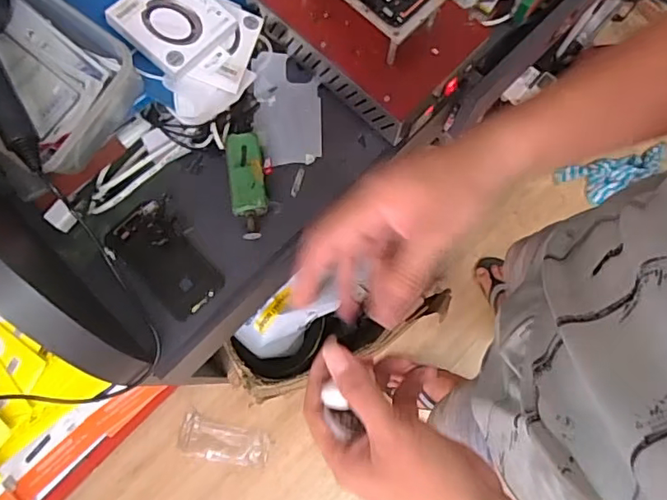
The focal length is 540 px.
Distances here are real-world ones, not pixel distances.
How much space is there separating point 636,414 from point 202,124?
1.765ft

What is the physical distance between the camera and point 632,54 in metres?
0.36

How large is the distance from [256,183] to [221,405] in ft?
2.86

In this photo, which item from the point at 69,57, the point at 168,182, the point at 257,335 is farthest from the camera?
the point at 257,335

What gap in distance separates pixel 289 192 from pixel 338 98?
141 mm

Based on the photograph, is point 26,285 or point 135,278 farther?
point 135,278

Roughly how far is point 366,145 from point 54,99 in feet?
1.19

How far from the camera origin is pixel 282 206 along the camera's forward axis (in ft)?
2.19

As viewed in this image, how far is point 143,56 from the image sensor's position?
629mm

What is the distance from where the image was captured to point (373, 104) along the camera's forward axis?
0.64 metres

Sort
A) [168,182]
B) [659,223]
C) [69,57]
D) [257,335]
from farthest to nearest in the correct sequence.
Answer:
[257,335] > [168,182] > [69,57] > [659,223]

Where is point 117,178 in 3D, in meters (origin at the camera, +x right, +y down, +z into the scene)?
(-0.258, -0.085, 0.648)

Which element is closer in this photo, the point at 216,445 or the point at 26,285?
the point at 26,285

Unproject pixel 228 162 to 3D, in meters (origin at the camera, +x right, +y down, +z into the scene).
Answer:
(-0.126, -0.106, 0.653)

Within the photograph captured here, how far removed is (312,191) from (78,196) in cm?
28.3

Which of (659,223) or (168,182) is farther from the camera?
(168,182)

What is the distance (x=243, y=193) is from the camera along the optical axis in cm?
63.7

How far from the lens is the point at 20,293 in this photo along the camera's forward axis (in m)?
0.46

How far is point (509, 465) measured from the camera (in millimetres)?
523

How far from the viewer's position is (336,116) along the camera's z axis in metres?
0.69

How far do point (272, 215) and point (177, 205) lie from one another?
0.399 feet

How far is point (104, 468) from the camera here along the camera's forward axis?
127.5cm

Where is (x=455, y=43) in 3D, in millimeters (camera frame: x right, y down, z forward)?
(145, -244, 641)
